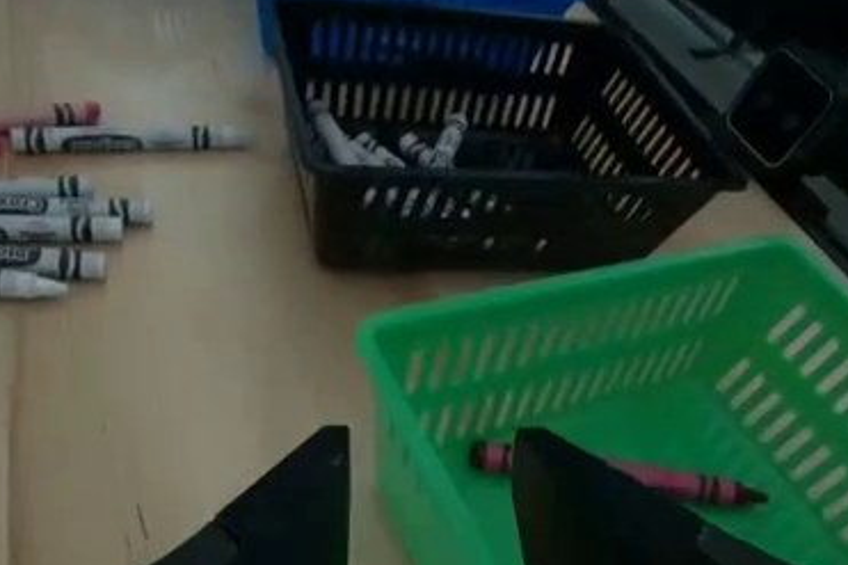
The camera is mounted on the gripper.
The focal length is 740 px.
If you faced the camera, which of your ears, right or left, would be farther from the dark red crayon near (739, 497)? right
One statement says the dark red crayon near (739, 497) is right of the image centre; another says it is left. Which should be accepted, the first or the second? the first
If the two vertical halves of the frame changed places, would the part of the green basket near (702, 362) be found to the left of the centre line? yes
